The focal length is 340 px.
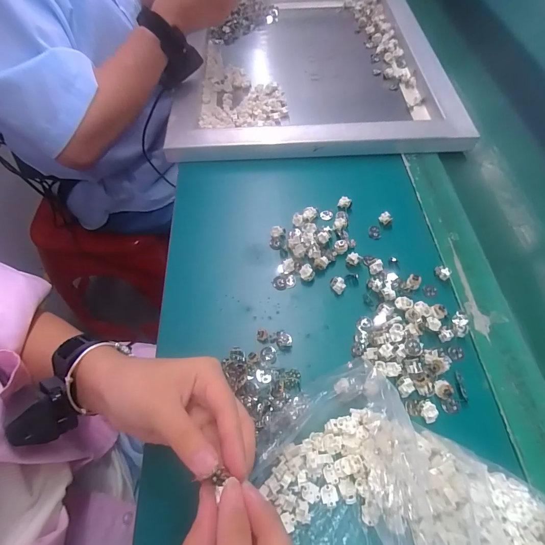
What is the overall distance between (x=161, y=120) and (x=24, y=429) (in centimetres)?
52.7

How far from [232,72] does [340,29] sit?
0.824ft

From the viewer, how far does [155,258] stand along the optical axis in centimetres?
79.4

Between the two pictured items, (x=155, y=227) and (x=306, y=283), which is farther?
(x=155, y=227)

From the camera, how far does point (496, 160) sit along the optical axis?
467 mm

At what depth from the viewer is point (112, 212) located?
65.5 centimetres

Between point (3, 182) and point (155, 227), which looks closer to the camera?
point (155, 227)

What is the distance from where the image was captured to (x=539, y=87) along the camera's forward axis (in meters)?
0.536

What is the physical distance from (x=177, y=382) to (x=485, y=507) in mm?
242

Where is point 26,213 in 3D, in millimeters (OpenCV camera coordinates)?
(-1202, -288, 1679)

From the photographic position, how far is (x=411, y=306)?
34.1cm

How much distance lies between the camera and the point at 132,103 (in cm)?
45.1

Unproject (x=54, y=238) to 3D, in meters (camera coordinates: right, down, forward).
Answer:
(-0.468, -0.074, 0.737)

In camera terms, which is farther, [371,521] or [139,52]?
[139,52]

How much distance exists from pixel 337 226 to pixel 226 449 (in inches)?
10.83

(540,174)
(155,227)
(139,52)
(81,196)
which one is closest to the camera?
(139,52)

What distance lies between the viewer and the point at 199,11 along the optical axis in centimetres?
44.5

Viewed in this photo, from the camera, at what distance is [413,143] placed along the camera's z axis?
46.0cm

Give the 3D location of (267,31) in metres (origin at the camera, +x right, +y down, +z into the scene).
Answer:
(-0.009, -0.468, 0.668)

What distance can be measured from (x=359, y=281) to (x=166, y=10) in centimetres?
41.1

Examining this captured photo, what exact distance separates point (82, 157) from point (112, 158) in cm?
15.3

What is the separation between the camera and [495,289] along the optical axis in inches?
14.29

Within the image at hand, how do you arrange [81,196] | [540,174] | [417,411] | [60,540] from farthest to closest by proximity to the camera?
[81,196] → [540,174] → [417,411] → [60,540]
